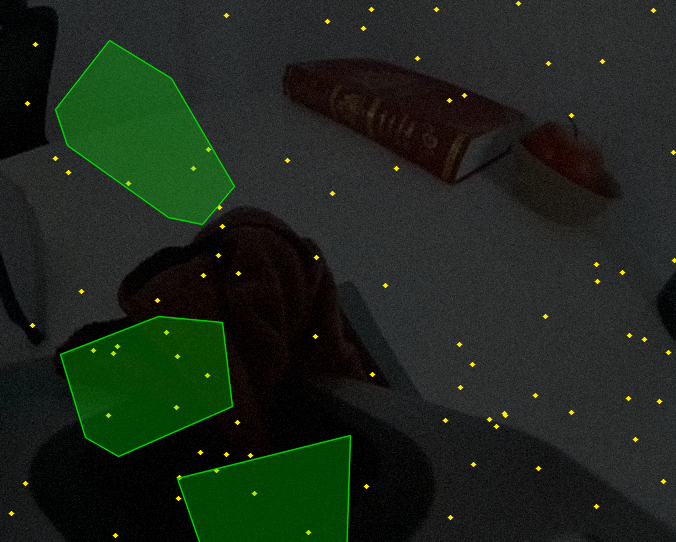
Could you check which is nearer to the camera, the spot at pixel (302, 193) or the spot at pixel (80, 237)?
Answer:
spot at pixel (80, 237)
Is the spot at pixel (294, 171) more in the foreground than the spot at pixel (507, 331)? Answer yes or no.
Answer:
No.
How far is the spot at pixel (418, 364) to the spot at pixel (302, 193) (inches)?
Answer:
6.0
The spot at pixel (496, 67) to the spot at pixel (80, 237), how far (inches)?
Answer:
19.4
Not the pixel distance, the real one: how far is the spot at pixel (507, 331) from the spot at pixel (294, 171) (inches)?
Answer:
8.0
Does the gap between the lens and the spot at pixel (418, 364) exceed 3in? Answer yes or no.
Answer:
Yes.
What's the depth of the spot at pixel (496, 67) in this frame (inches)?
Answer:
12.9
